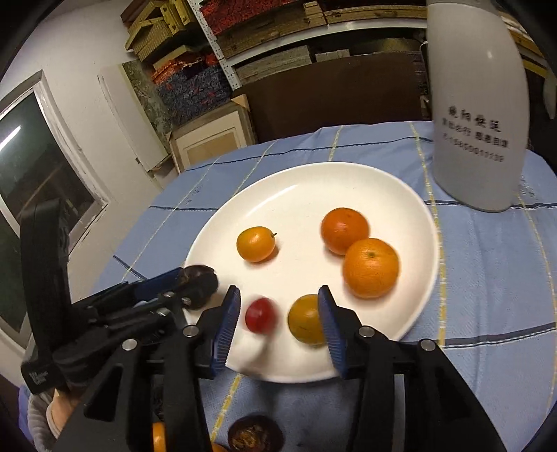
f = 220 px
* **the small red tomato at (260, 314) - width:** 24 mm
* **farther from viewpoint the small red tomato at (260, 314) vs the white oval plate at (291, 201):** the white oval plate
* **measured distance the small red tomato at (260, 314) to the white oval plate at (291, 201):** 161 mm
